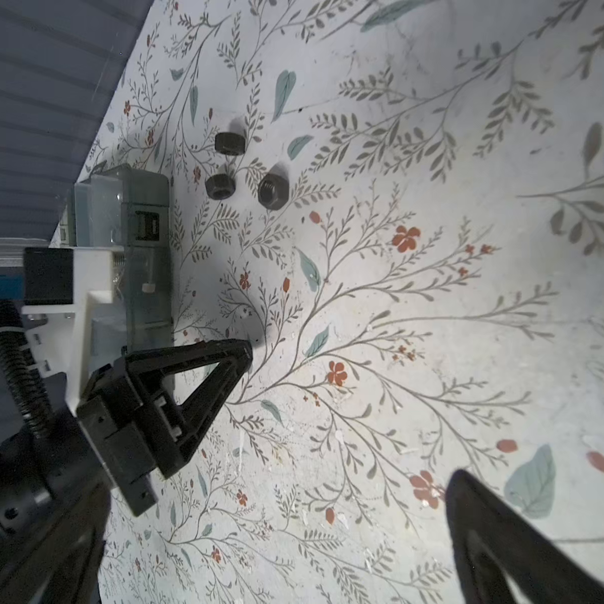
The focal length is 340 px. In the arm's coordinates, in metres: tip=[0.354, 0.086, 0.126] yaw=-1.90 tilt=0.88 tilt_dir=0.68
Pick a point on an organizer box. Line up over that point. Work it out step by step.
Organizer box: pixel (131, 209)
Where the gripper would land: (435, 391)
Error right in the picture ≈ -0.265 m
Error up in the picture ≈ 0.118 m
Picture right, in the arm's axes = (cos(yaw), sin(yaw)) = (cos(-1.90), sin(-1.90)) = (-0.323, -0.946)
Picture up, in the arm's axes = (-sin(yaw), cos(yaw)) = (0.946, -0.323)
Move = error right · picture right + error up · picture up = -0.265 · (-0.323, -0.946) + 0.118 · (0.946, -0.323) = (0.197, 0.213) m
Target = tip + move = (0.354, 0.086) + (0.197, 0.213) = (0.551, 0.299) m
Length of the move = √(0.197² + 0.213²) = 0.290 m
Lined up already (within 0.02 m)? 0.290 ≥ 0.02, so no
